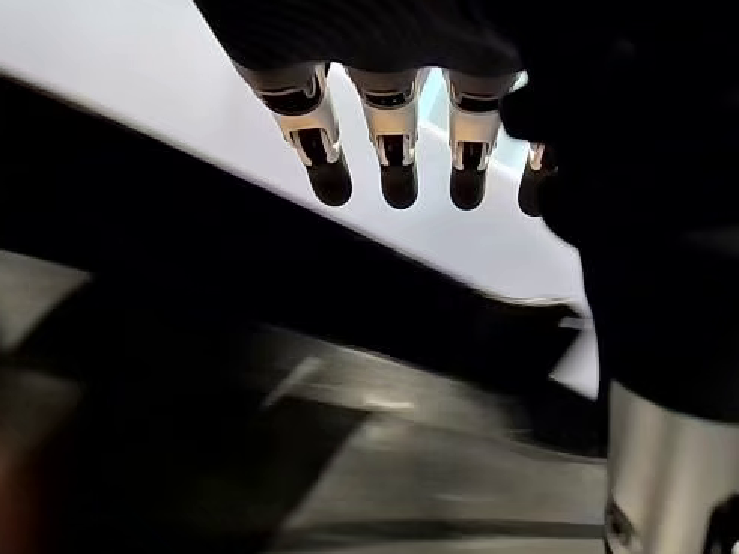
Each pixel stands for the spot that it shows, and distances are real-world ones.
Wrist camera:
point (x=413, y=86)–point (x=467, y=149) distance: 41 mm
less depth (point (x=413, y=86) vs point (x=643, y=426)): Point (x=643, y=426)
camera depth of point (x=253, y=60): 115 mm
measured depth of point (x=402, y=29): 93 mm
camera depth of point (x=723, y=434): 76 mm
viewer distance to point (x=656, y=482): 88 mm
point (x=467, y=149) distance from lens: 188 mm
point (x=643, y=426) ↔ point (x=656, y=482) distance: 14 mm
